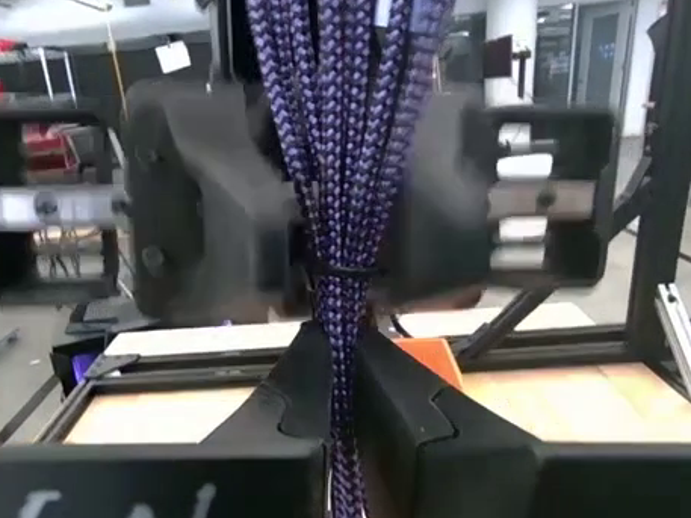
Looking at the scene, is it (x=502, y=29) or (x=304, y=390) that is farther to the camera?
(x=502, y=29)

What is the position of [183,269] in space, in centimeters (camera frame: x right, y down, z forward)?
(-4.2, 0.3, 12.3)

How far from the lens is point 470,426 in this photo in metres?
0.064

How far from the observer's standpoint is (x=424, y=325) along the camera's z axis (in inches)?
30.94

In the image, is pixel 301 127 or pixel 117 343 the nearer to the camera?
pixel 301 127

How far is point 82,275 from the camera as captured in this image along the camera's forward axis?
0.145 metres

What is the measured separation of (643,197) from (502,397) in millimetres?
283

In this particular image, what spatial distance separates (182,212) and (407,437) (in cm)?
8.4

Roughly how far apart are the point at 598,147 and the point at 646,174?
0.503 meters

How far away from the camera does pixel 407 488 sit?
0.065 m

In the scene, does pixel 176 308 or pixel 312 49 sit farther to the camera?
pixel 176 308

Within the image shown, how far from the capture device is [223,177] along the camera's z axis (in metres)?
0.096

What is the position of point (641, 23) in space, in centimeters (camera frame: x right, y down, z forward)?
(284.1, -227.8, 501.0)

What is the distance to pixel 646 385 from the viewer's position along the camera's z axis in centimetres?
61.8

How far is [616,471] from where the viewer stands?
0.121 feet

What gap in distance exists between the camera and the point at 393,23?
0.277ft

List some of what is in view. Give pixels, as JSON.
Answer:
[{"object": "purple cable", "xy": [337, 215]}]
